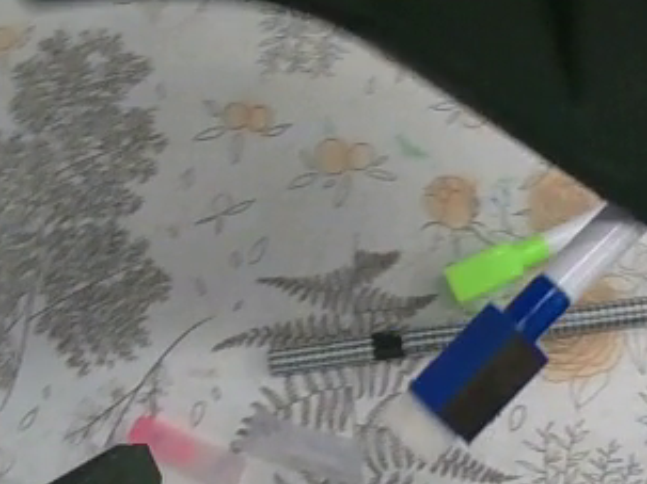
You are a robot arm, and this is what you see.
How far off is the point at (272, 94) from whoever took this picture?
~0.334 m.
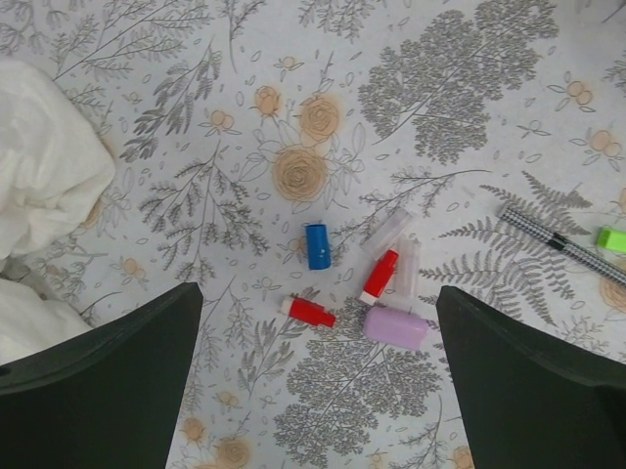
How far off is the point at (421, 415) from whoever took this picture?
~0.315 m.
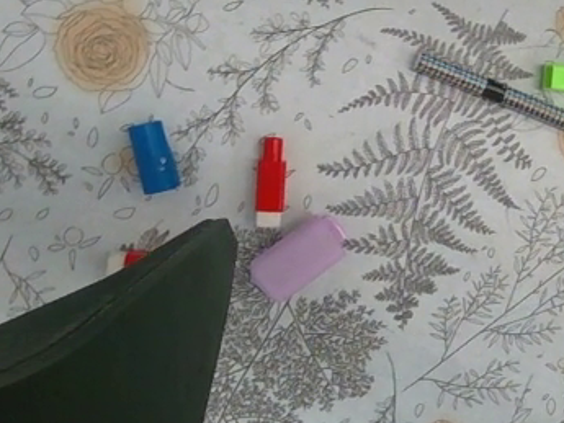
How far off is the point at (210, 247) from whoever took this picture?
~0.138 m.
